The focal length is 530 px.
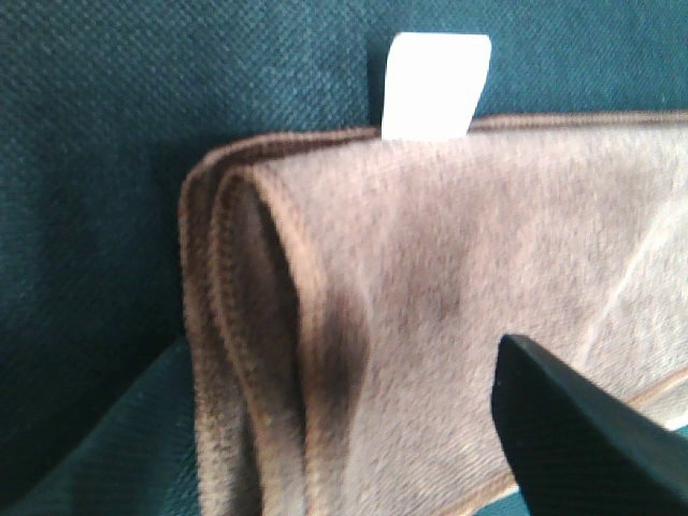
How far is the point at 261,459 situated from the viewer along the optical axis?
12.5 cm

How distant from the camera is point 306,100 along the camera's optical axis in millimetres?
136

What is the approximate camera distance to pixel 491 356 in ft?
0.53

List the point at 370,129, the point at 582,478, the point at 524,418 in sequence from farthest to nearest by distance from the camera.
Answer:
the point at 370,129
the point at 524,418
the point at 582,478

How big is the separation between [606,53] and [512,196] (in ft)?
0.24

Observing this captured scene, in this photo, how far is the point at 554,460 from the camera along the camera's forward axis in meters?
0.09

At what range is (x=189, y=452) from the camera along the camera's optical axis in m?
0.12

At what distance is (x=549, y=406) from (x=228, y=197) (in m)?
0.08

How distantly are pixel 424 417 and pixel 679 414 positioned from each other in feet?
0.45

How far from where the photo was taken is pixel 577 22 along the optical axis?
0.18 meters

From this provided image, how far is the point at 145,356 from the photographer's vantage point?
0.12 meters

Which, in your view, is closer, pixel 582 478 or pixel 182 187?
pixel 582 478

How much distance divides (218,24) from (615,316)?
162mm

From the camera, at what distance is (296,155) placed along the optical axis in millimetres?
129

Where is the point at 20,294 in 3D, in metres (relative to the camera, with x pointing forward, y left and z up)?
(0.108, 0.065, -0.012)

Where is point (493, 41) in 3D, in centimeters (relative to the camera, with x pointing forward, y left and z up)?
(16.5, -4.7, 6.0)

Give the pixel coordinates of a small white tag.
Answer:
(435, 86)
